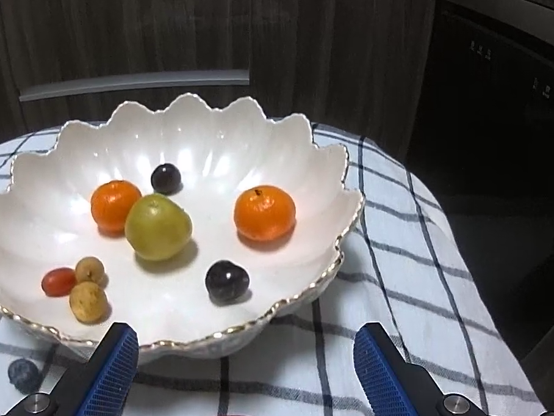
Assuming grippers parked at each side edge of the image and the closer one picks things up, will the left gripper pick up the white scalloped bowl near (38,224)?
yes
Want the white scalloped bowl near (38,224) farther from the image centre? Push it from which side, left or right?
right
